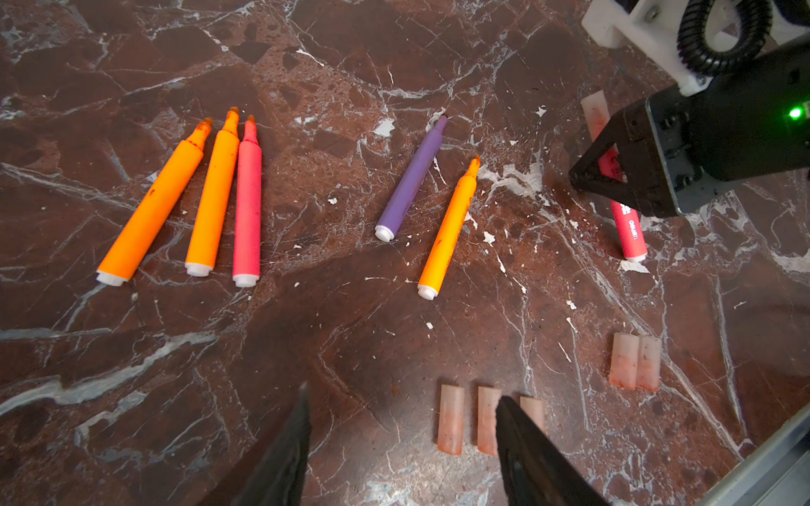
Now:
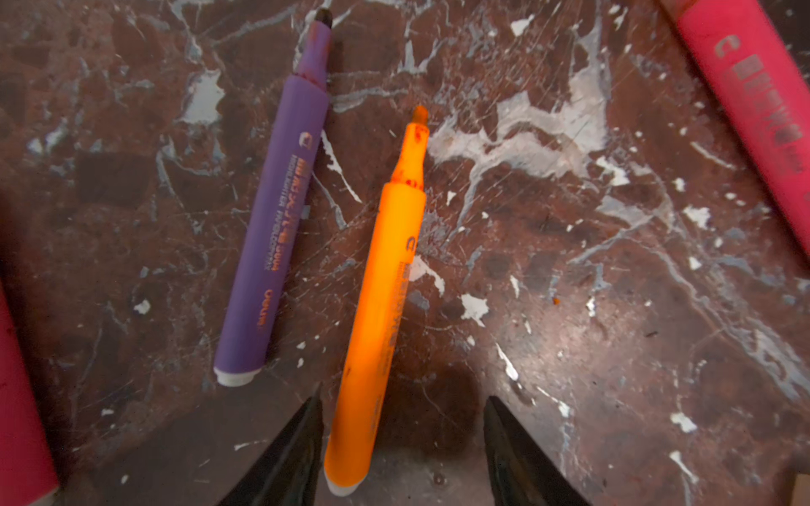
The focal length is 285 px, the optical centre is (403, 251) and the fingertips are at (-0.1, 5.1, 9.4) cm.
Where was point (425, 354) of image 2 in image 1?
[466, 253]
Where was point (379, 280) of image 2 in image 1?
[457, 209]
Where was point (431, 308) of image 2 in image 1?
[471, 234]
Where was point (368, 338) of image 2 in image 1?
[450, 230]
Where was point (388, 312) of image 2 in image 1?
[459, 222]
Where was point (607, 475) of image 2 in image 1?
[541, 323]
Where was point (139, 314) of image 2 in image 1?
[330, 203]
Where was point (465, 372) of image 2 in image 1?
[483, 264]
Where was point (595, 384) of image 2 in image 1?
[536, 281]
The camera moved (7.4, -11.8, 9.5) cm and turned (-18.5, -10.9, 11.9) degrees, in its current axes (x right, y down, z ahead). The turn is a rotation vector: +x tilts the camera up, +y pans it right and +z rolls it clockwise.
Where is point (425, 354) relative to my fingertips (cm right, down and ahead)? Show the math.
Same point in image 1: (466, 253)
Lens distortion: small
Corrected for the turn = (466, 253) rotated by (18.5, 10.9, -11.9) degrees = (521, 134)
Shift in y = 134 - 354 = -220 px
Pixels from centre = 134 - 251 = -117 px
Depth = (focal length × move down - pixels from centre × move ahead) / shift = (285 × (-11.8) - (-117) × 9.5) / (-220) = (-3363 - (-1111.5)) / (-220) = -2251.5 / (-220) = 10.2 cm
Right of the camera ≈ 0.8 cm
Down from the camera ≈ 3.5 cm
From the fingertips = (right, down, depth) - fingertips = (0.8, 3.5, 10.2) - (-0.1, 5.1, 9.4) = (0.9, -1.6, 0.8) cm
Between the fingers? maybe
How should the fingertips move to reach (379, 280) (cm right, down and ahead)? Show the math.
Same point in image 1: (457, 209)
Lens distortion: small
Corrected for the turn = (457, 209) rotated by (18.5, 10.9, -11.9) degrees = (504, 82)
Shift in y = 82 - 280 = -198 px
Pixels from centre = 82 - 251 = -169 px
Depth = (focal length × move down - pixels from centre × move ahead) / shift = (285 × (-11.8) - (-169) × 9.5) / (-198) = (-3363 - (-1605.5)) / (-198) = -1757.5 / (-198) = 8.9 cm
Right of the camera = (x - centre x) × depth / focal length = (379 - 403) × 8.9 / 285 = -0.7 cm
Down from the camera = (y - centre y) × depth / focal length = (280 - 251) × 8.9 / 285 = 0.9 cm
From the fingertips = (right, down, depth) - fingertips = (-0.7, 0.9, 8.9) - (-0.1, 5.1, 9.4) = (-0.6, -4.2, -0.5) cm
Between the fingers? no
